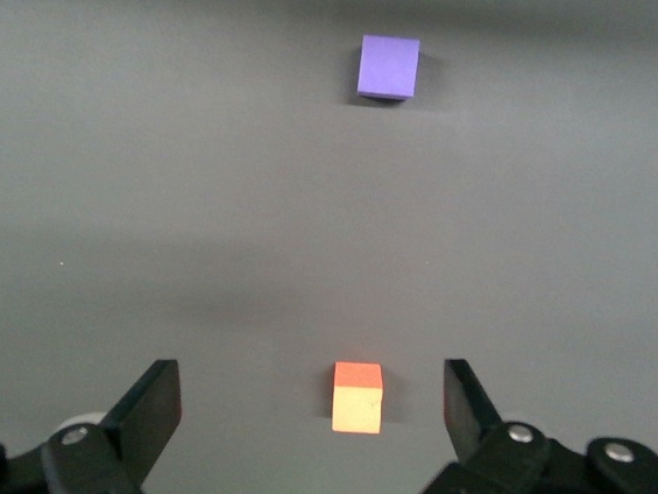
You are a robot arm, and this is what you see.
How wide should I open the fingers to get around the orange block at (359,388)? Give it in centimetres. -> 6 centimeters
How far does the orange block at (359,388) extend at its longest? Give it in centimetres. -> 8 centimeters
Width of the purple block at (388,73) greater than 10 centimeters? -> no
